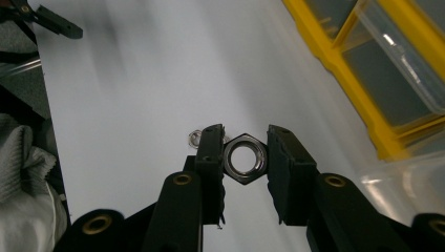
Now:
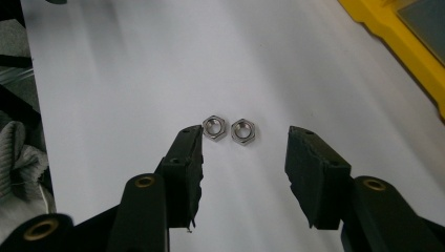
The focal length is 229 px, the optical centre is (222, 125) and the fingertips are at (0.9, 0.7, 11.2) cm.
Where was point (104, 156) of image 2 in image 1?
[107, 160]
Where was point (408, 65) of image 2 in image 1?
[349, 96]
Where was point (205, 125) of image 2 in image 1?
[190, 137]
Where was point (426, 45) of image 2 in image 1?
[360, 82]
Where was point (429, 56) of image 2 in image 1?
[362, 91]
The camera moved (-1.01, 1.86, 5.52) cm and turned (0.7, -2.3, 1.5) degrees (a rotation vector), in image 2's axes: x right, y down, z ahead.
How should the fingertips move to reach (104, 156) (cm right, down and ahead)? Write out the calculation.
Match in image 1: (107, 160)
Lens distortion: small
With the camera's turn undone = (107, 160) rotated by (-0.7, 2.3, -1.5) degrees = (119, 165)
Parallax in x = 119 − 104 = 15 px
Pixels from centre = 119 − 222 = -103 px
Depth = (focal length × move right − pixels from centre × move ahead) / parallax = (229 × (-1.01) − (-103) × 5.52) / 15 = (-231.29 − (-568.56)) / 15 = 337.27 / 15 = 22.5 cm
Right of the camera = (x − centre x) × depth / focal length = (104 − 222) × 22.5 / 229 = -11.6 cm
Down from the camera = (y − centre y) × depth / focal length = (156 − 125) × 22.5 / 229 = 3.0 cm
From the fingertips = (right, down, depth) − fingertips = (-11.6, 3.0, 22.5) − (0.9, 0.7, 11.2) = (-12.5, 2.3, 11.3) cm
Is that point where the fingertips would close? no
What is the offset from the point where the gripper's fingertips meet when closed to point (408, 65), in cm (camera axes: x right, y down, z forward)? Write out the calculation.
Match in image 1: (349, 96)
Lens distortion: small
With the camera's turn undone = (349, 96) rotated by (-0.7, 2.3, -1.5) degrees = (360, 95)
Parallax in x = 360 − 408 = -48 px
Pixels from centre = 360 − 222 = 138 px
Depth = (focal length × move right − pixels from centre × move ahead) / parallax = (229 × (-1.01) − 138 × 5.52) / (-48) = (-231.29 − 761.76) / (-48) = -993.05 / (-48) = 20.7 cm
Right of the camera ≈ 17.1 cm
Down from the camera ≈ -5.5 cm
From the fingertips = (right, down, depth) − fingertips = (17.1, -5.5, 20.7) − (0.9, 0.7, 11.2) = (16.2, -6.2, 9.5) cm
Is that point where the fingertips would close? no
